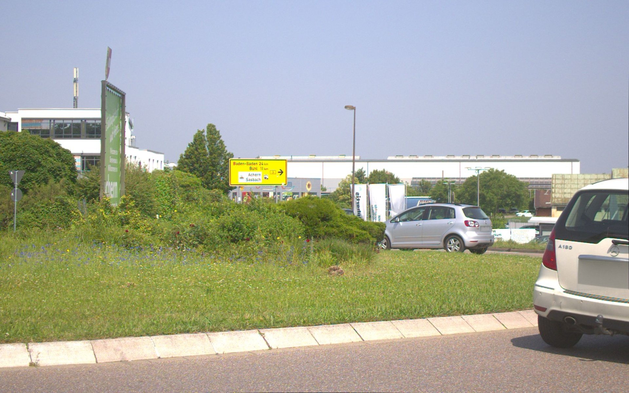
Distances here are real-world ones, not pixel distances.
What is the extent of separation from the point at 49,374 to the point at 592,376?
13.9 ft

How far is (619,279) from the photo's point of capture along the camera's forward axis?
29.5 ft

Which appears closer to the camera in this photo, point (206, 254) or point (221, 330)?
point (221, 330)

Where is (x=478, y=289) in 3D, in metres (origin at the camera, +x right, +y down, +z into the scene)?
(2.11, 1.23, 14.24)

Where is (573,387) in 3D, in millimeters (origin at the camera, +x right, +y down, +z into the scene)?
(1943, 1443, 8351)

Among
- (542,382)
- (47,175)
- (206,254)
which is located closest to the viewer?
(542,382)

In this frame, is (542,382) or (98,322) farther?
(98,322)

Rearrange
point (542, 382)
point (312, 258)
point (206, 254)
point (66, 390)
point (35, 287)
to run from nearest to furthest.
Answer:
point (66, 390) < point (542, 382) < point (35, 287) < point (206, 254) < point (312, 258)

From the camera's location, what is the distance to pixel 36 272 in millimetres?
13505

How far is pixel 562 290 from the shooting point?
9374mm

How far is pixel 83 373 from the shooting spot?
335 inches

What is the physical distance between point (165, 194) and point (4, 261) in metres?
52.6

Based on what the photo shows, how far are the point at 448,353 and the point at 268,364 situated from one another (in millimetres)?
1758

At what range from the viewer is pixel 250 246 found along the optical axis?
17.2m

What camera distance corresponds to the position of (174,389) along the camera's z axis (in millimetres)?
7864

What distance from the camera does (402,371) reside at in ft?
29.1

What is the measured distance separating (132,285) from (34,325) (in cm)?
334

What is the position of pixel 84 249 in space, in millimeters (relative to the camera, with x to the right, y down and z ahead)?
(-3079, 760, 15166)

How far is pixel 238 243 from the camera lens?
17803 millimetres

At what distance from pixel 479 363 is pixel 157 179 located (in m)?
54.0

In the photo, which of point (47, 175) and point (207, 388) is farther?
point (47, 175)

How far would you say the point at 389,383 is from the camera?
27.5 feet

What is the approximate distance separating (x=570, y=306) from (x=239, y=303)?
3758 millimetres
